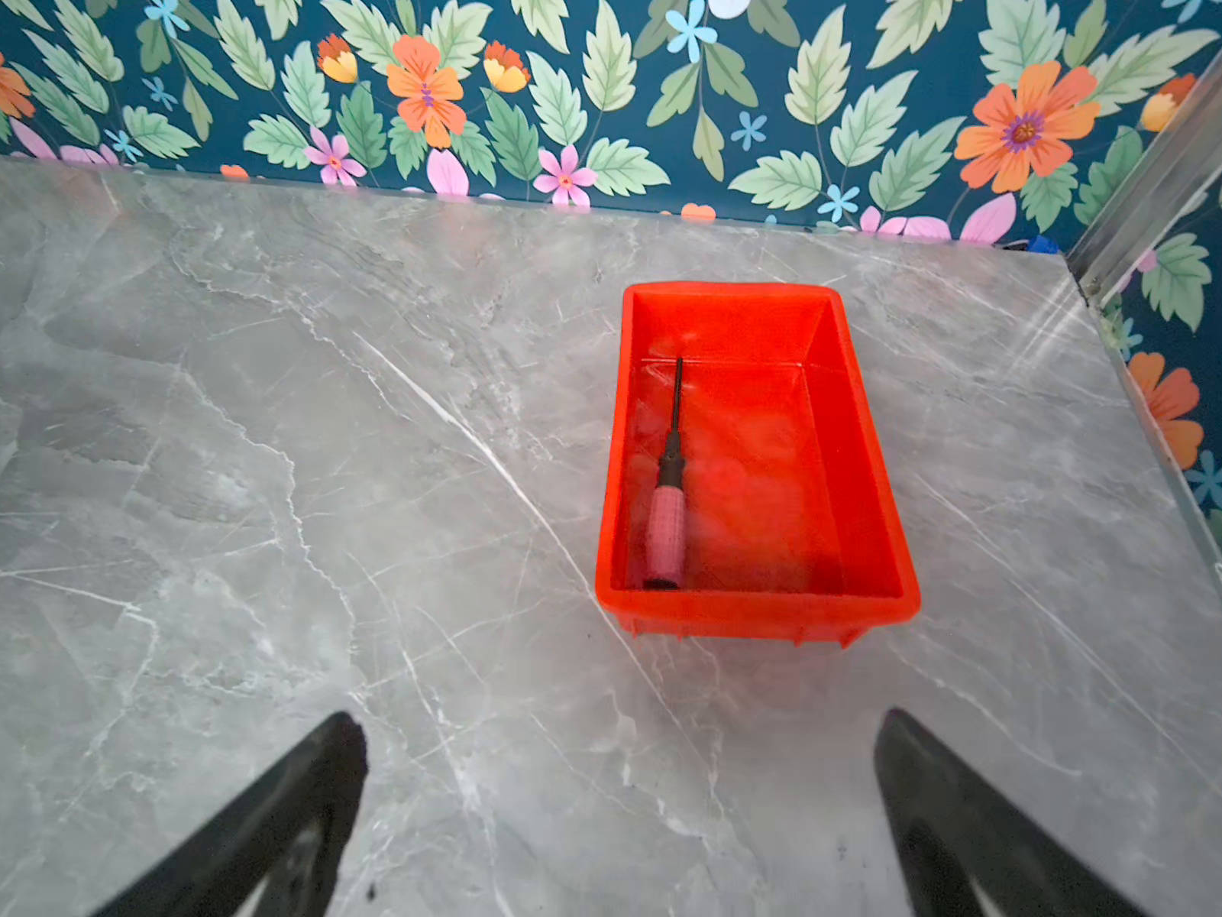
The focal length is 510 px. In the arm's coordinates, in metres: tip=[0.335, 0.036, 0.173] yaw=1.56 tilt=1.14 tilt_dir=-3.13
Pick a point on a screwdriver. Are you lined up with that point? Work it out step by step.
Screwdriver: pixel (668, 508)
Spot straight below the gripper: (604, 829)
Gap right in the picture ≈ 0.036 m
Gap up in the picture ≈ 0.129 m
Picture right, in the arm's axes = (cos(yaw), sin(yaw)) = (cos(1.56), sin(1.56)) = (0.011, 1.000)
Picture up, in the arm's axes = (-sin(yaw), cos(yaw)) = (-1.000, 0.011)
Move = gap right × picture right + gap up × picture up = 0.036 × (0.011, 1.000) + 0.129 × (-1.000, 0.011) = (-0.129, 0.037) m
New position = tip + move = (0.335, 0.036) + (-0.129, 0.037) = (0.206, 0.073) m
Distance to move = √((-0.129)² + 0.037²) = 0.134 m
Lined up (within 0.02 m)? 0.134 ≥ 0.02, so no
